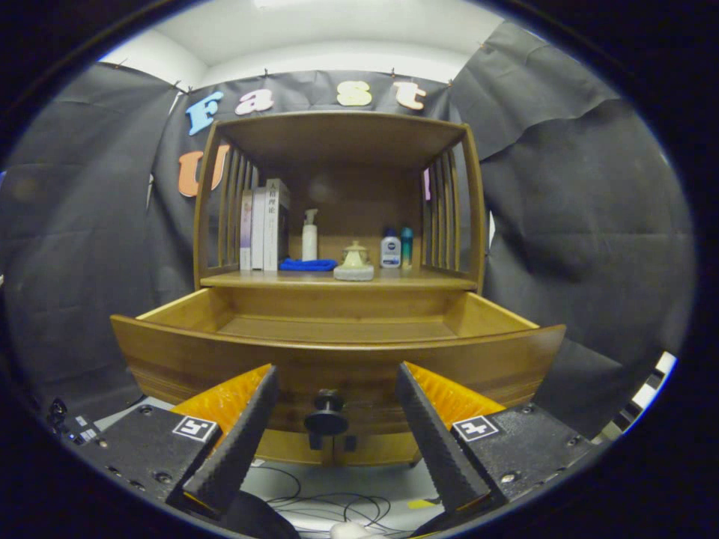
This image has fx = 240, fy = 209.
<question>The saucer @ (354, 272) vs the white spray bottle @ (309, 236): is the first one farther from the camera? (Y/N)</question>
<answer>N</answer>
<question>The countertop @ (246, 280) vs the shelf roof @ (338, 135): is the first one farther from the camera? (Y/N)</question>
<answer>N</answer>
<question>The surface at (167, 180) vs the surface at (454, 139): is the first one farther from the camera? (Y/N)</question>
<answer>Y</answer>
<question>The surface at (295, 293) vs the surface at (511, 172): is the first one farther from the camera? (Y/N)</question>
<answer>N</answer>
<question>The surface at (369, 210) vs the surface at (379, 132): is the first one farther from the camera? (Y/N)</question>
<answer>Y</answer>
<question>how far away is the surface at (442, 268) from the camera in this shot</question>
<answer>59.0 cm</answer>
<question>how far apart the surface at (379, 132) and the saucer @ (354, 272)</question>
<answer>36.7 cm</answer>
